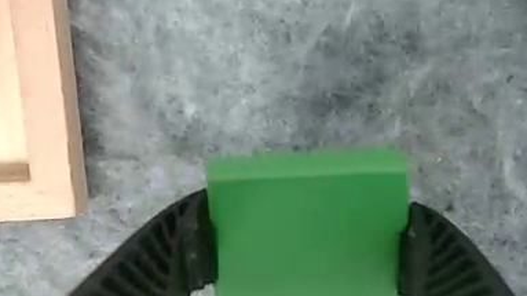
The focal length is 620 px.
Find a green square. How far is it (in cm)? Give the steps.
Pixel: (310, 226)
Edge pixels: (217, 251), (398, 240)
Apparent size = √((398 − 217)² + (251 − 240)²) = 181 px
Real size ≈ 3.7 cm
Distance from the camera = focal length × real size ÷ apparent size = 620 × 3.7 ÷ 181 = 12.7 cm
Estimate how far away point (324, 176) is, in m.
0.121
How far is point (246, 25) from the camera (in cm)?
15.3
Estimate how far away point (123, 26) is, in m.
0.153
